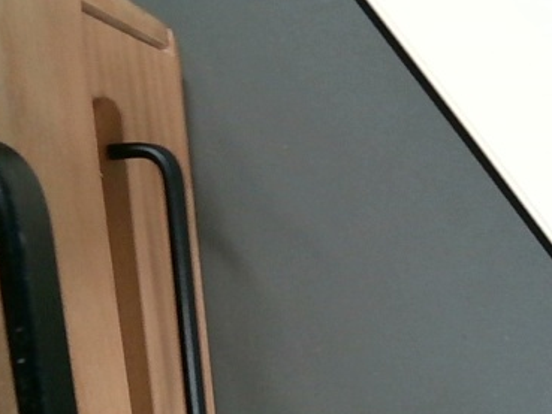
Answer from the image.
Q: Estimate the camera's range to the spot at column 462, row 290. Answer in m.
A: Roughly 0.38 metres.
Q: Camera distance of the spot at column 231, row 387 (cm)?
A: Roughly 41 centimetres from the viewpoint.
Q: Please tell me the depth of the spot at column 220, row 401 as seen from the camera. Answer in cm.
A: Roughly 41 centimetres.
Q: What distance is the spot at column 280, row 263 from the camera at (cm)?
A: I'd say 40 centimetres.
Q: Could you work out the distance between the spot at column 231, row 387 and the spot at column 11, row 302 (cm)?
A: Estimated: 32 centimetres.
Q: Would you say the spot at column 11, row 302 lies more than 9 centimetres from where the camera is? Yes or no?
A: Yes.
